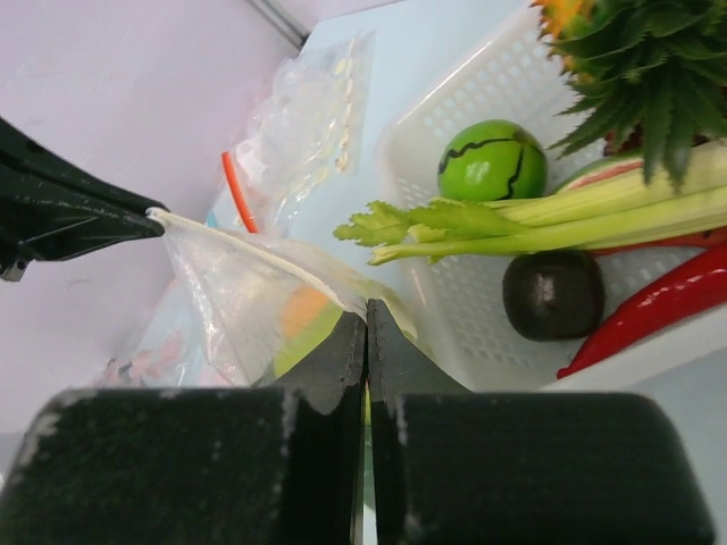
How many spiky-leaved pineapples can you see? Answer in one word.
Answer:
One
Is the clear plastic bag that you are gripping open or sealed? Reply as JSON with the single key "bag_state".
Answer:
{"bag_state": "open"}
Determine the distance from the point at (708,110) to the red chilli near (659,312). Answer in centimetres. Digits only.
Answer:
12.2
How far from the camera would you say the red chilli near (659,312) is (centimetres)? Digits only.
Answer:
26.6
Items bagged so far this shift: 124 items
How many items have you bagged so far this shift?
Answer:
124 items
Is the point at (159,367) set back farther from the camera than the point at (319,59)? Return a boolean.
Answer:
False
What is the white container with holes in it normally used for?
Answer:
Holding or draining produce
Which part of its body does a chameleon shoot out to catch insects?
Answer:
Its long, sticky tongue
